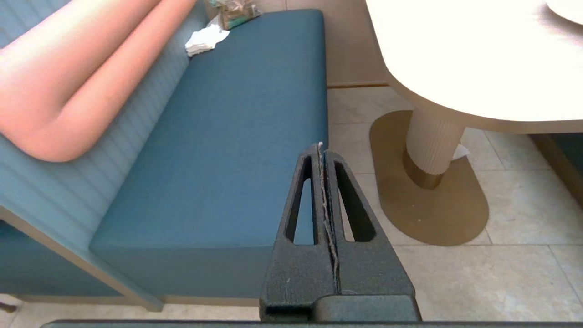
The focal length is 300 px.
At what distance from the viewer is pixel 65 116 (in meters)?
0.506

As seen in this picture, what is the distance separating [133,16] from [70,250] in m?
0.522

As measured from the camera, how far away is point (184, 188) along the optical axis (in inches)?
25.66

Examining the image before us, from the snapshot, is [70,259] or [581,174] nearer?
[70,259]

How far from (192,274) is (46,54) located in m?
0.495

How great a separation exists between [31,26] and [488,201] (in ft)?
4.495

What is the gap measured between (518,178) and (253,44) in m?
1.148

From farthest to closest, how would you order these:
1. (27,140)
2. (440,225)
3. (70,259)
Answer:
1. (440,225)
2. (70,259)
3. (27,140)

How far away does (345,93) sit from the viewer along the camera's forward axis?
161.1cm

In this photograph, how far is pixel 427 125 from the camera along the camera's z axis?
97.9 cm

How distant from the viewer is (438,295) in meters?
0.901

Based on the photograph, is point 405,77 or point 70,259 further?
point 70,259

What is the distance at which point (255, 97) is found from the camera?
0.863 meters

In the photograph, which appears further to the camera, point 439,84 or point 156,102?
point 156,102

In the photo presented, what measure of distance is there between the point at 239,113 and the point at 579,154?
1.206 metres

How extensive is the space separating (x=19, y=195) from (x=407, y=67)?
629 mm

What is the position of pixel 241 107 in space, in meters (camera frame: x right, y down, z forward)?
(-0.135, -0.171, 0.839)

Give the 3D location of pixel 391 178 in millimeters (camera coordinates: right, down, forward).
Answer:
(412, 42, 1208)

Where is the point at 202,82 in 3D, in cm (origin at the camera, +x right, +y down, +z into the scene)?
(-27.7, -27.4, 95.4)

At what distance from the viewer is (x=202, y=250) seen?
561 millimetres

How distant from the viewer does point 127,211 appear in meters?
0.627

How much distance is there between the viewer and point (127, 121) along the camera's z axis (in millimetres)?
737

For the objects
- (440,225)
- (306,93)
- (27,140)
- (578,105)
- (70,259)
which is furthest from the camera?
(440,225)
